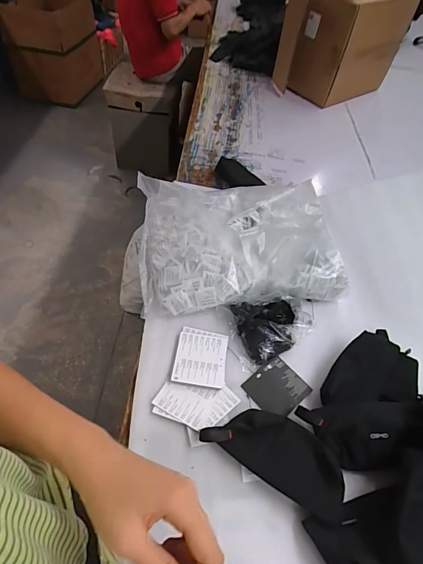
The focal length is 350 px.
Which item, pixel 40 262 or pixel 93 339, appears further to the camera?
pixel 40 262

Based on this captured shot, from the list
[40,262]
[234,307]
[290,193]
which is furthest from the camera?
[40,262]

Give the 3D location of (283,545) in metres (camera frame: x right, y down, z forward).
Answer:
(0.100, 0.363, 0.480)

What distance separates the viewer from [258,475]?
0.519 metres

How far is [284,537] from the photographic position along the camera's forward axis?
0.485 m

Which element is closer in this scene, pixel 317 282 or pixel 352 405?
pixel 352 405

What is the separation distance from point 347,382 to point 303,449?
14.6cm

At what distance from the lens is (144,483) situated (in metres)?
0.251

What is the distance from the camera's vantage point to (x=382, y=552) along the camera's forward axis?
44.4cm

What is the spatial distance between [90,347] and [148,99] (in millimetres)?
1542

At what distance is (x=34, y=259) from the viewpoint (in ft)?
5.769

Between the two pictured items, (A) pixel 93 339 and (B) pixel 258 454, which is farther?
(A) pixel 93 339

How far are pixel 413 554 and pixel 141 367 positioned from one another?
0.455 metres

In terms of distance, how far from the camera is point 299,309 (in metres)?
0.712

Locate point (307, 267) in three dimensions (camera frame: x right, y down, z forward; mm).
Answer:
(202, -29, 728)

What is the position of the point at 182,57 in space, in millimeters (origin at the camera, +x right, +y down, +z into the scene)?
(-193, -1503, 2330)

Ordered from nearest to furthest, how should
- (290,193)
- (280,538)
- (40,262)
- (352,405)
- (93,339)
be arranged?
(280,538) < (352,405) < (290,193) < (93,339) < (40,262)

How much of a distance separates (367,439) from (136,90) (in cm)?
223.1

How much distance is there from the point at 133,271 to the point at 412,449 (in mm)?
1194

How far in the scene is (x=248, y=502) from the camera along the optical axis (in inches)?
20.14

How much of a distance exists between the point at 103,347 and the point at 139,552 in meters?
1.285

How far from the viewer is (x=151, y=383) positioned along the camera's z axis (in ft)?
1.978

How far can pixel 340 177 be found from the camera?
1132 mm
